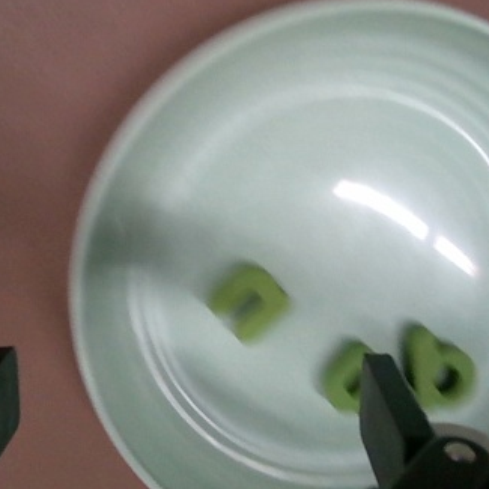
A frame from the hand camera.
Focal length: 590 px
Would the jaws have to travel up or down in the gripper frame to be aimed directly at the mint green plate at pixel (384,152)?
up
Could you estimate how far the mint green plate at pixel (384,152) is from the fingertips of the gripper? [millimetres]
approx 108 millimetres
